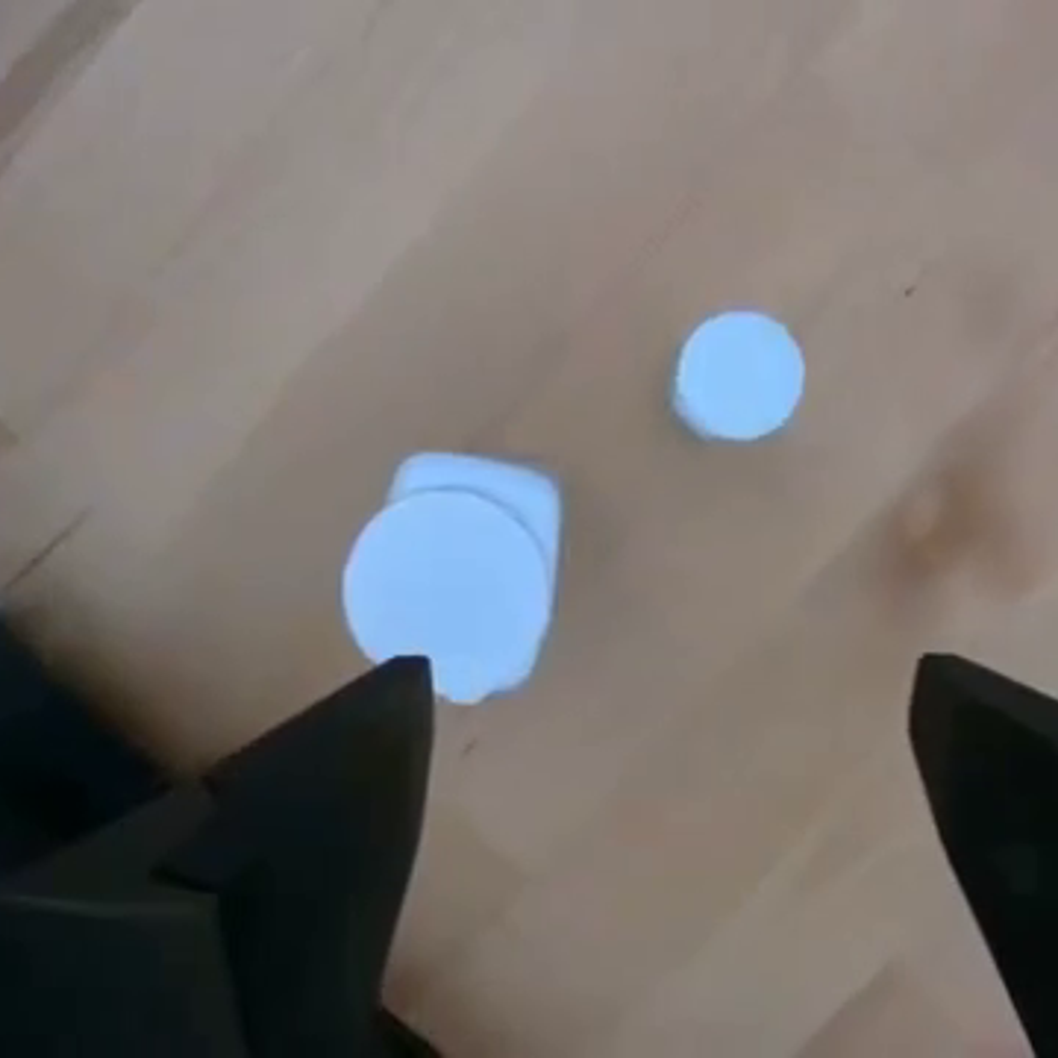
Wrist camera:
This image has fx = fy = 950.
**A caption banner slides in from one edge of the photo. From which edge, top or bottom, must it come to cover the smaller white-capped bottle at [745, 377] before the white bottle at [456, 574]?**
Top

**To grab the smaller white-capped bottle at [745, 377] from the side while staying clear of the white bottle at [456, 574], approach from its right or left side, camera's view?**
Right

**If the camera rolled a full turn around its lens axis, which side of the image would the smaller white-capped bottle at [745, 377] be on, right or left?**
Right

